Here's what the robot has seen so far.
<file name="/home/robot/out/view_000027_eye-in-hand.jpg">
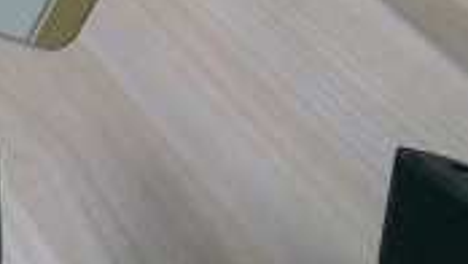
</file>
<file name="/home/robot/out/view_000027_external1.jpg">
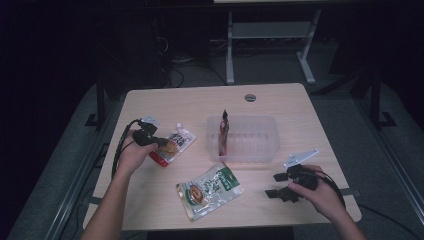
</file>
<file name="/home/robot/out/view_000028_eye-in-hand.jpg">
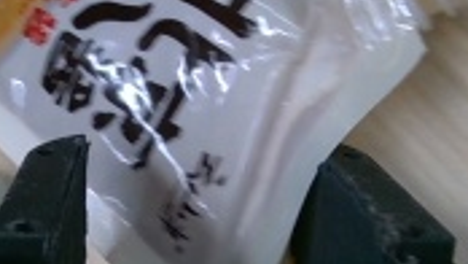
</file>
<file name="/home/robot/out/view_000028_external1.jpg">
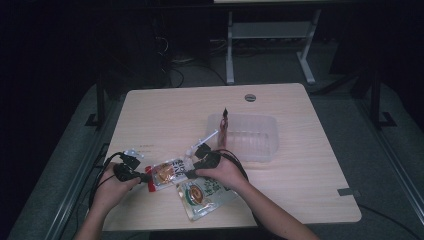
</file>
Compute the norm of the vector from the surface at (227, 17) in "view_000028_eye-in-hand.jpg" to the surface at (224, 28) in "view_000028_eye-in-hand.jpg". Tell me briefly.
It's about 2 mm.
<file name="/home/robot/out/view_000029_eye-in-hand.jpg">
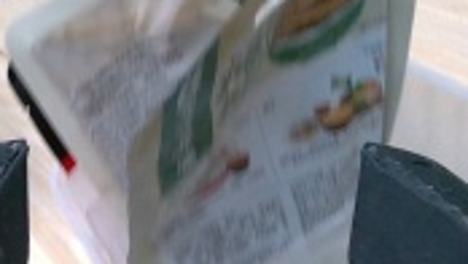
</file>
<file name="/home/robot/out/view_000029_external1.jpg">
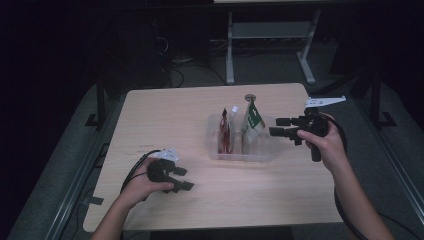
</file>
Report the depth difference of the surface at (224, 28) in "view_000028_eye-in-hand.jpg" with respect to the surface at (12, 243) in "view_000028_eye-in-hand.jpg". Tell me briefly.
It's 46 mm farther away.
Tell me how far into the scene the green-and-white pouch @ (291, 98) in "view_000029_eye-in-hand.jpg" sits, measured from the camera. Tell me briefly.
It's about 206 mm away.
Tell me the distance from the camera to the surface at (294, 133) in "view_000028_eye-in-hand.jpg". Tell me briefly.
I'd estimate 102 mm.
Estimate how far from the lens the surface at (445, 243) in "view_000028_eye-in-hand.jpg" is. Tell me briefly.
About 71 mm.
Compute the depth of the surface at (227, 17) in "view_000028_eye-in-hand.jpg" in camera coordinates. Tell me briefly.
112 mm, roughly.
